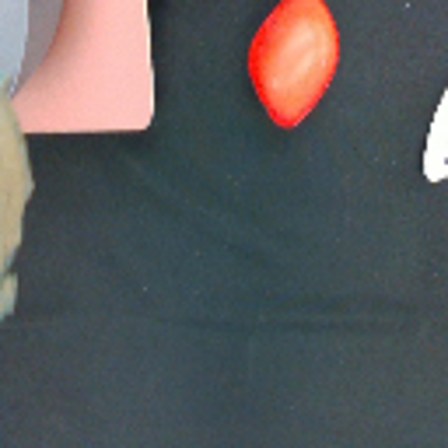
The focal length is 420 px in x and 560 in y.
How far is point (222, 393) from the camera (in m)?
0.410
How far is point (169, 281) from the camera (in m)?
0.372
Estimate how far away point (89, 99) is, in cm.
27.7
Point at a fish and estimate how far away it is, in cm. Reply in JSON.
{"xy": [435, 148], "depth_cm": 33.7}
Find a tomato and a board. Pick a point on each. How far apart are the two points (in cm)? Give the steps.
Tomato: pixel (292, 61), depth ≈ 27.9 cm
Board: pixel (89, 71), depth ≈ 27.2 cm
Offset in the image plane ≈ 13.0 cm
Depth offset = 27.9 − 27.2 = 0.7 cm
Straight-line distance = √(offset in the image plane² + depth offset²) = √(13.0² + 0.7²) = 13.0 cm
